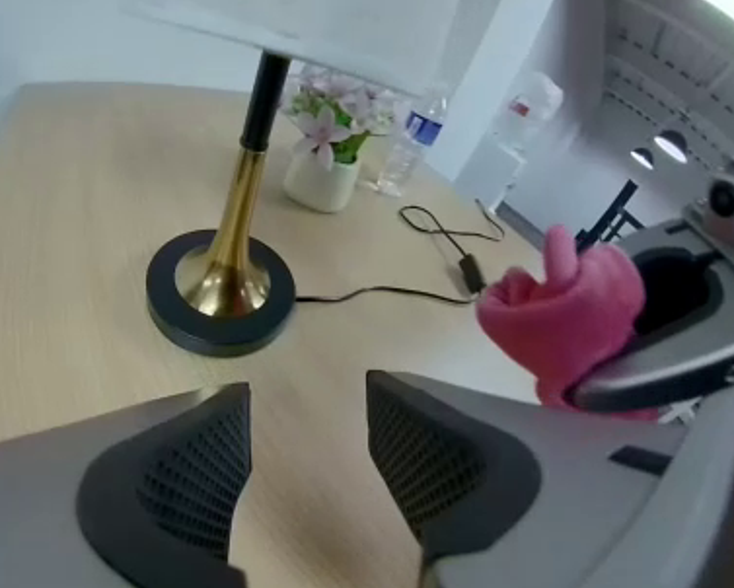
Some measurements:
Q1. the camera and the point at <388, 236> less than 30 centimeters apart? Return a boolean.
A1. false

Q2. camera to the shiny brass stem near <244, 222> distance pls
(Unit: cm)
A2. Approximately 18.9 centimeters.

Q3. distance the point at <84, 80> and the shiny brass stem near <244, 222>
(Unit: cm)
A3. It's about 70.7 centimeters.

